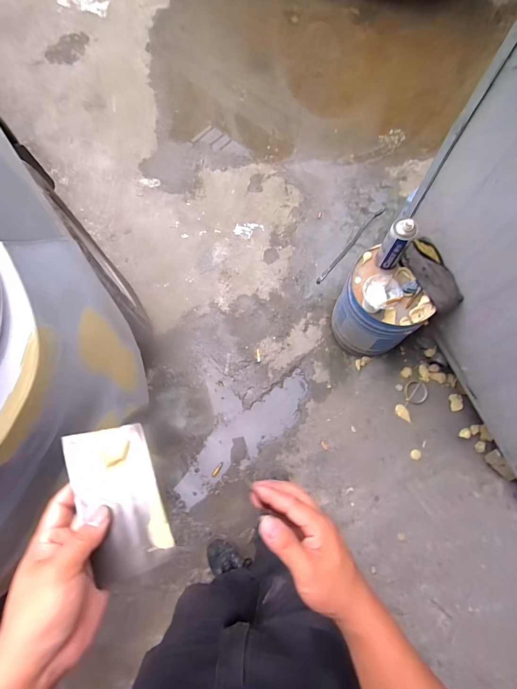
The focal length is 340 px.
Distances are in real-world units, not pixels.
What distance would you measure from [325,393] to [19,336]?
3.304 feet

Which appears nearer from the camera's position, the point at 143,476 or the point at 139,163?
the point at 143,476

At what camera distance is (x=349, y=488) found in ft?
3.824

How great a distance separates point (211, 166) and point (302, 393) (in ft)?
3.693

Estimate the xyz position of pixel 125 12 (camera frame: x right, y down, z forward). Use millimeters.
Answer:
(-734, -1841, 1863)

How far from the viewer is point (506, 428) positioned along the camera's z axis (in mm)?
1031

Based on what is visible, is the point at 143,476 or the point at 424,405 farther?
the point at 424,405

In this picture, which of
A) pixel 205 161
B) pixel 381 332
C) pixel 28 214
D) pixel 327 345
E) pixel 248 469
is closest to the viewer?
pixel 28 214

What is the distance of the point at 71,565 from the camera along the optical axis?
268 mm

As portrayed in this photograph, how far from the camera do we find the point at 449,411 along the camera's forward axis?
48.89 inches

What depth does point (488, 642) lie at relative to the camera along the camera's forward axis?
0.950 m

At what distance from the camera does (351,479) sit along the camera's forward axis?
3.854 ft

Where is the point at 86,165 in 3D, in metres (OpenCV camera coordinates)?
(-0.810, -0.843, 1.582)

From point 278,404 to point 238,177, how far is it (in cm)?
104.7

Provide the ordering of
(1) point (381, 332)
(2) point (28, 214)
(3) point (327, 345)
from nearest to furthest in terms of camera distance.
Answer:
1. (2) point (28, 214)
2. (1) point (381, 332)
3. (3) point (327, 345)

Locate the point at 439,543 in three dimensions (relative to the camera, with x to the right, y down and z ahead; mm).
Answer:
(579, 637, 1078)

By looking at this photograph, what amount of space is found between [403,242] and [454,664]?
1.173m

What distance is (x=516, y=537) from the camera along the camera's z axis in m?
1.073

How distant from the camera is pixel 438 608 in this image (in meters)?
1.004

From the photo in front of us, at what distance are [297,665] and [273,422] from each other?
0.837 m

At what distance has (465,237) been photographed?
85.5cm

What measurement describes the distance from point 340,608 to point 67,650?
0.738 feet
